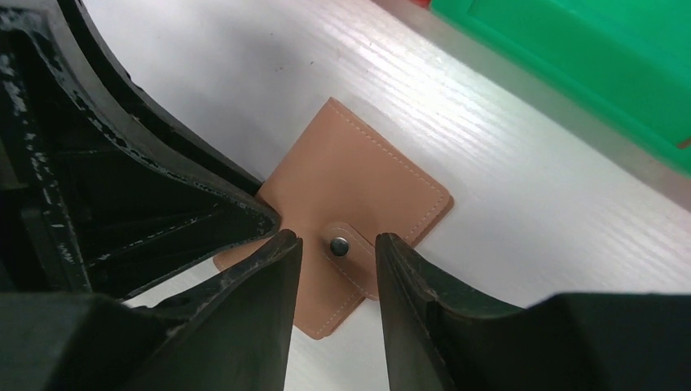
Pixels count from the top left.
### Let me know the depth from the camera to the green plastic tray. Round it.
About 12 cm.

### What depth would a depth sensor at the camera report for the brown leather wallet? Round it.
About 17 cm.

